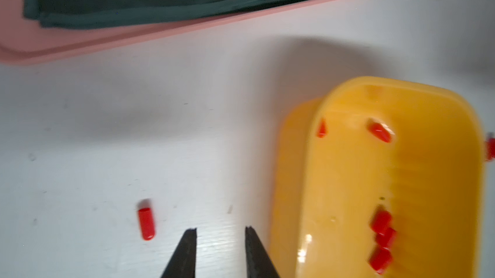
Operator: fingers to the shallow yellow-orange plastic box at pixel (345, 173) how far
Roughly is fine. Tell me briefly.
Robot: About 17 centimeters.
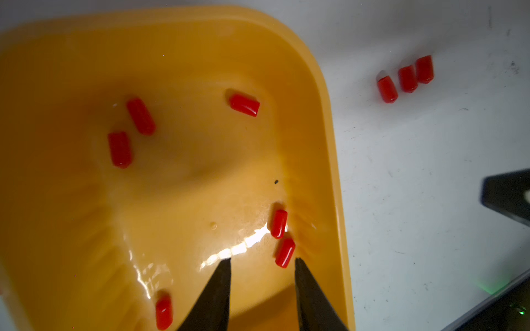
Operator: fingers to the shallow yellow-orange plastic box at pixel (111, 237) how far
Roughly is fine. Tell me briefly.
Robot: About 12 centimeters.
